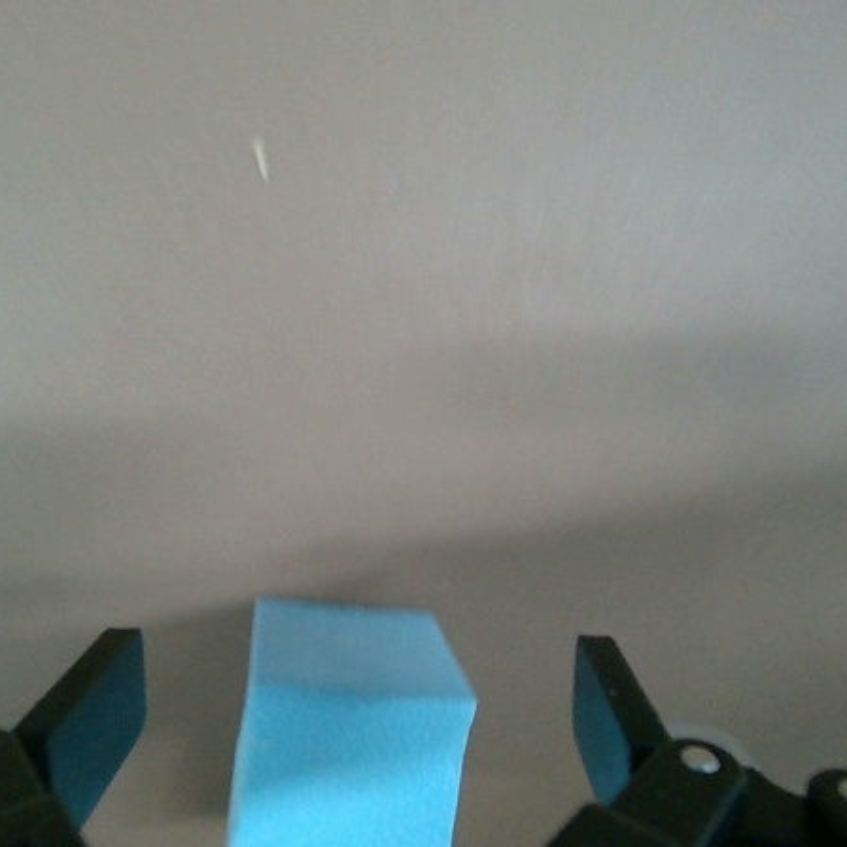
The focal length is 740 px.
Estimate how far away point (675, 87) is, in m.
0.245
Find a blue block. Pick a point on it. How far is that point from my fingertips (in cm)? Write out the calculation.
Where the fingertips would meet: at (360, 678), depth ≈ 16.4 cm
Blue block: at (354, 725), depth ≈ 17.5 cm
Ahead = object depth - fingertip depth = 17.5 - 16.4 = 1.1 cm
Right of the fingertips ≈ -0.2 cm
Down from the fingertips ≈ 1.5 cm
Straight-line distance = sqrt(ahead^2 + right^2 + down^2) = sqrt(1.1^2 + (-0.2)^2 + 1.5^2) = 1.9 cm
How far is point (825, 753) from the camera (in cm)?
27.4
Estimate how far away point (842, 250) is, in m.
0.261
